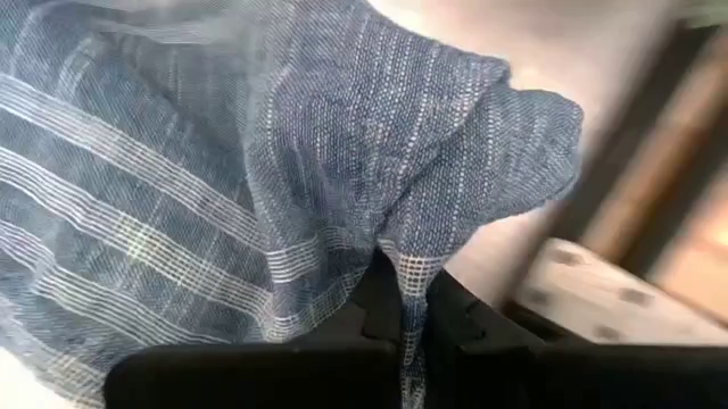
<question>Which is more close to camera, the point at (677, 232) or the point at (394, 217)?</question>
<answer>The point at (394, 217).</answer>
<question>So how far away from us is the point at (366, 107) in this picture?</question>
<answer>9.5 centimetres.</answer>
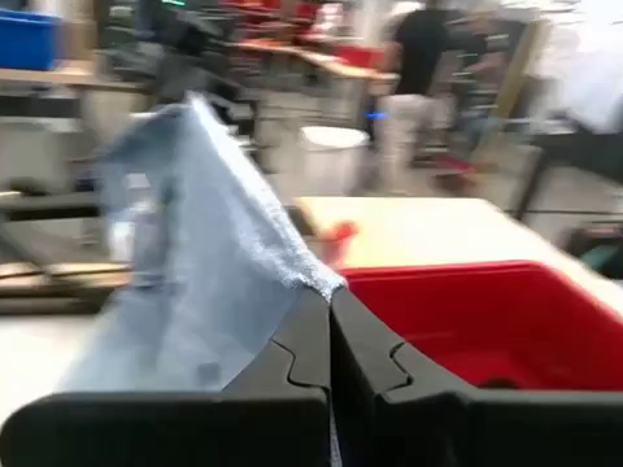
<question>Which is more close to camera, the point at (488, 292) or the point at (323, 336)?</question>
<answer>The point at (323, 336).</answer>
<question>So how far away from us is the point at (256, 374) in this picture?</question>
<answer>6.2 centimetres.</answer>
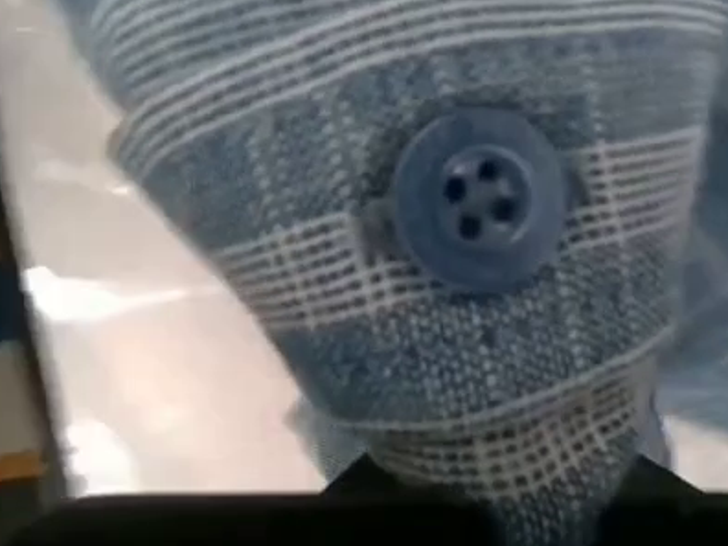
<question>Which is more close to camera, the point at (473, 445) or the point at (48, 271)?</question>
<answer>The point at (473, 445).</answer>
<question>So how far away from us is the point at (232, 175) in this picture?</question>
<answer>7.1 centimetres.</answer>
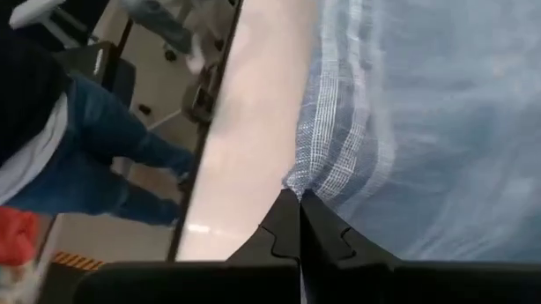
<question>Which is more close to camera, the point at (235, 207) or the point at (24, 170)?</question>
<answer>The point at (235, 207).</answer>
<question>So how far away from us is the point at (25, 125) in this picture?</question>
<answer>65.5 centimetres.</answer>
